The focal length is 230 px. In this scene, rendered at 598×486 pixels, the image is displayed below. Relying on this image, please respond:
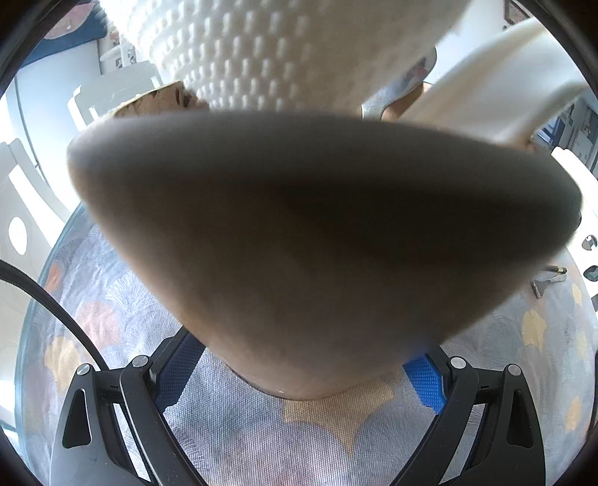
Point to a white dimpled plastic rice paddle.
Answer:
(261, 52)

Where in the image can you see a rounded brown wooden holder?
(321, 239)

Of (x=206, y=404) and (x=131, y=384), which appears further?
(x=206, y=404)

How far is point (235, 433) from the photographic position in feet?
0.28

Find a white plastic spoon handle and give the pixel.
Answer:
(497, 86)

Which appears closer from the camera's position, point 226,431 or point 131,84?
point 226,431

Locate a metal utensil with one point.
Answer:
(403, 86)

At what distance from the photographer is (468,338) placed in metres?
0.12

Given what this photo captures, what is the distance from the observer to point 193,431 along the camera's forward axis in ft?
0.27

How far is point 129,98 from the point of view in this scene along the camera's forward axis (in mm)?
367

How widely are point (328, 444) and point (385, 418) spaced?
0.03m

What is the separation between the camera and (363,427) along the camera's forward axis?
0.292 ft

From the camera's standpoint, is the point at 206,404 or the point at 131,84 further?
the point at 131,84

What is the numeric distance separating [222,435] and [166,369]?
2.20 inches

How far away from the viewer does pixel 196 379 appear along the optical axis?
10.5cm

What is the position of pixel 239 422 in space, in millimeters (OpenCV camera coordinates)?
(-29, 87, 91)

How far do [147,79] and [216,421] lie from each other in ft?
2.53

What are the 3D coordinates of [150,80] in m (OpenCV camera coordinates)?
(-0.427, -0.496, 0.433)

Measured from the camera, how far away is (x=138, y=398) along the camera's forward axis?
4.6 cm

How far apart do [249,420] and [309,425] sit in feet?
0.10

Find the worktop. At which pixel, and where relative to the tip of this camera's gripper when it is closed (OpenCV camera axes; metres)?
[231,430], offset (-0.032, 0.056, -0.044)

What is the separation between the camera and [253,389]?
10.5 cm
